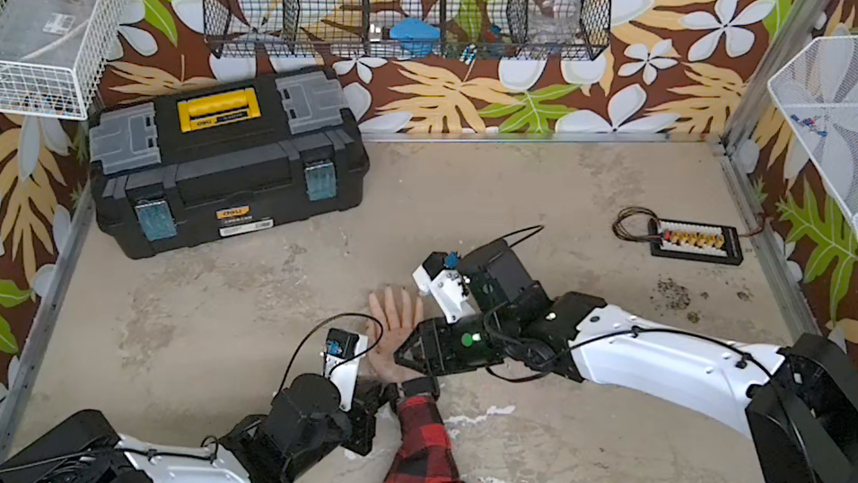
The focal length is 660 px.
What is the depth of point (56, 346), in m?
0.977
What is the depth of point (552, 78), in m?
1.170
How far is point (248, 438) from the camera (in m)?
0.713
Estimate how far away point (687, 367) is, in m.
0.533
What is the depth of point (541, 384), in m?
0.927
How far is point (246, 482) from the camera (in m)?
0.630
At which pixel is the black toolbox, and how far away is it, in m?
(199, 161), 0.966 m
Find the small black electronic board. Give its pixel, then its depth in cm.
(682, 239), 106.7 cm
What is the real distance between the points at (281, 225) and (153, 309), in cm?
23.8
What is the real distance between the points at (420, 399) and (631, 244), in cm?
46.3
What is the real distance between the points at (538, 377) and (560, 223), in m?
0.434
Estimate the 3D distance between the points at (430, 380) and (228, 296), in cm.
34.9
